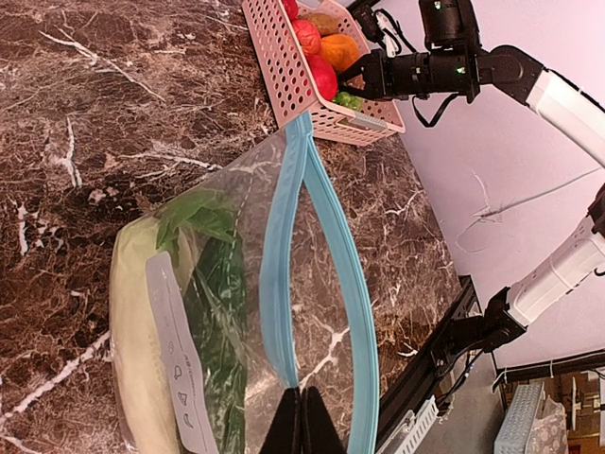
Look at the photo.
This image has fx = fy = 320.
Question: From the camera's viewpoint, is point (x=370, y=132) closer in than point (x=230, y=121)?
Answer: No.

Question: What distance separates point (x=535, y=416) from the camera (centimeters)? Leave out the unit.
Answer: 53.2

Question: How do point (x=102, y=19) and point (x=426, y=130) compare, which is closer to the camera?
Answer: point (x=102, y=19)

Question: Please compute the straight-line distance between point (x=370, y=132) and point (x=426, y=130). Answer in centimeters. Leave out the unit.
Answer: 30.6

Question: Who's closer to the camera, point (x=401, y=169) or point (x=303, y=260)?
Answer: point (x=303, y=260)

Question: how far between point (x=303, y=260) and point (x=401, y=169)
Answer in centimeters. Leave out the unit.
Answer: 35.2

